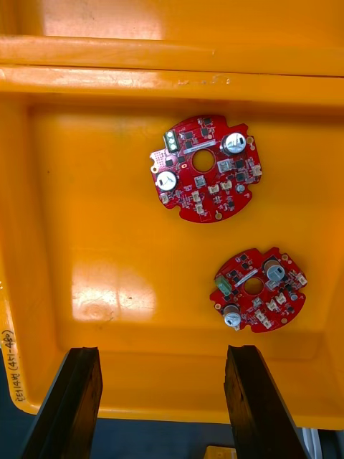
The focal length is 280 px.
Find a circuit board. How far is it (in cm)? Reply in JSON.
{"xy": [236, 158], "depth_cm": 23.7}
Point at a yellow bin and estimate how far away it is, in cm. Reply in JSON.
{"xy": [84, 233], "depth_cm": 27.5}
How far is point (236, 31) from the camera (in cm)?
21.5
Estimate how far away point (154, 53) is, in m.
0.165
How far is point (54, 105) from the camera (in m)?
0.236
